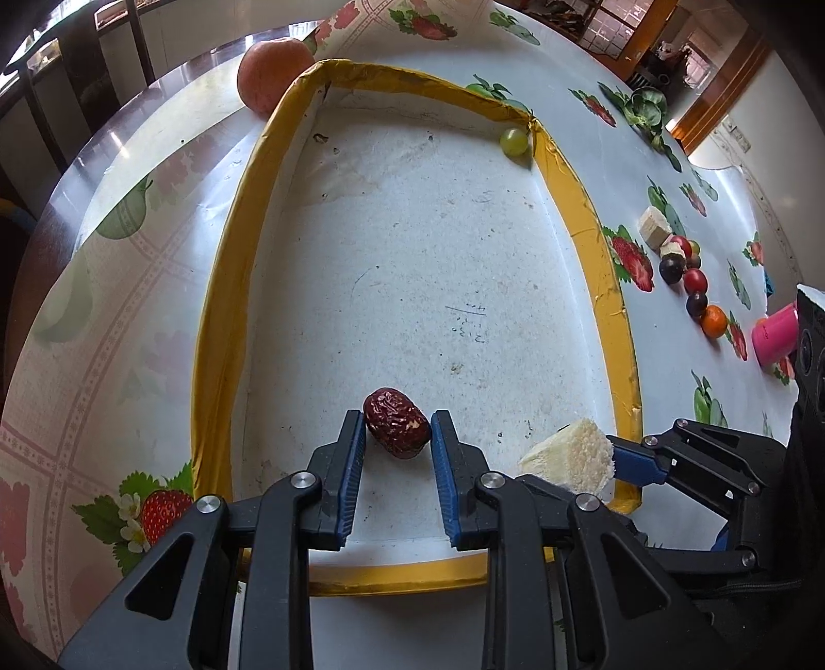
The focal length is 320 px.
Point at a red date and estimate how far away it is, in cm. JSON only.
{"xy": [399, 426], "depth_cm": 11.3}
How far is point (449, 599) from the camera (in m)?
0.11
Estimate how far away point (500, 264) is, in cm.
17.6
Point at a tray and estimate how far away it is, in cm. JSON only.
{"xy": [385, 250], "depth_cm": 16.3}
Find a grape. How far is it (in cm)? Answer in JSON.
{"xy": [514, 140], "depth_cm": 20.9}
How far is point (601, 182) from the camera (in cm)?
25.2
